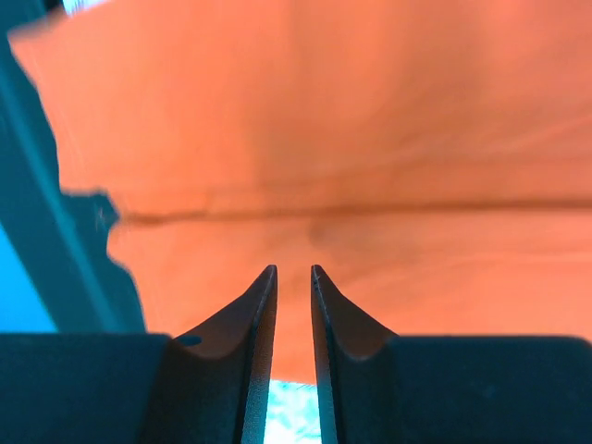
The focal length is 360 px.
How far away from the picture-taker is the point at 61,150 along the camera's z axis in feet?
0.70

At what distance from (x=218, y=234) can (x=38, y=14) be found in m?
0.14

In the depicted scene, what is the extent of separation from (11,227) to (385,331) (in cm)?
29.6

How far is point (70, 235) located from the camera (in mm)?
249

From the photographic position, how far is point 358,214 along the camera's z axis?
169 millimetres

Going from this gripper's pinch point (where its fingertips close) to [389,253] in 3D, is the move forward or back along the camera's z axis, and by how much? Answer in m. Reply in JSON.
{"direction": "forward", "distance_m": 0.026}

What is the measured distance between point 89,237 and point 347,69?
7.93 inches

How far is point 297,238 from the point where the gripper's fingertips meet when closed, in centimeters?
3.7

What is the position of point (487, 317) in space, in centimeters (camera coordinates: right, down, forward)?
(9.3, 4.4, 17.5)

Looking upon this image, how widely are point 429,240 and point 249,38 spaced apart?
120mm

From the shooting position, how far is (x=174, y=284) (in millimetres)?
225

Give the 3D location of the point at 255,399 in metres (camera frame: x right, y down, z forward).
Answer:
(-0.010, 0.044, 0.092)

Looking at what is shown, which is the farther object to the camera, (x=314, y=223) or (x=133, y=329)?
(x=133, y=329)

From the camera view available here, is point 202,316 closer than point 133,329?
Yes

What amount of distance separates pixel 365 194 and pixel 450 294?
0.217 feet

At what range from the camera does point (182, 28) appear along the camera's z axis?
0.523 feet

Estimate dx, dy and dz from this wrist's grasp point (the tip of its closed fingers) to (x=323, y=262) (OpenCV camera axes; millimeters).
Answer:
(15, -1, 36)

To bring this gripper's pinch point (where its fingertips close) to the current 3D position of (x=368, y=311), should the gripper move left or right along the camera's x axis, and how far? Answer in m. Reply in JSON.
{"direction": "right", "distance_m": 0.040}

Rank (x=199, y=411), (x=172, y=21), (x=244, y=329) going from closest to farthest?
1. (x=199, y=411)
2. (x=244, y=329)
3. (x=172, y=21)

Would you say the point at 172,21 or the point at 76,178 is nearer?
the point at 172,21

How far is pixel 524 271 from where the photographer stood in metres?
0.16

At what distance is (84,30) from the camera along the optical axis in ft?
0.57

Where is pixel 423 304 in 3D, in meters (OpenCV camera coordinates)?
(0.064, 0.040, 0.184)

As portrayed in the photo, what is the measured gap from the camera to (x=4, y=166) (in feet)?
0.79

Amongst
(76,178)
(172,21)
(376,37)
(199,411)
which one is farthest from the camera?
(76,178)

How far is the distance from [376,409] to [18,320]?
0.38 metres

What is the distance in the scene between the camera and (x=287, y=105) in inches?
6.24
